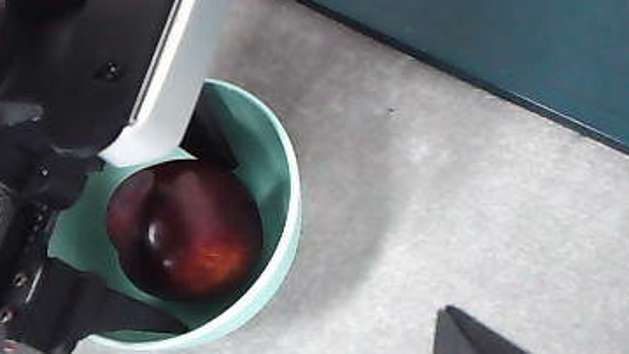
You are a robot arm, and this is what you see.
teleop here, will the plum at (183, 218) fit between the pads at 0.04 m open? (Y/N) N.
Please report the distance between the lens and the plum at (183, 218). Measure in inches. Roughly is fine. 12 in.
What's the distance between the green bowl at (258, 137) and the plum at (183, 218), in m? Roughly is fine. 0.05 m.
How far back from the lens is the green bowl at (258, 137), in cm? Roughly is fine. 33 cm.
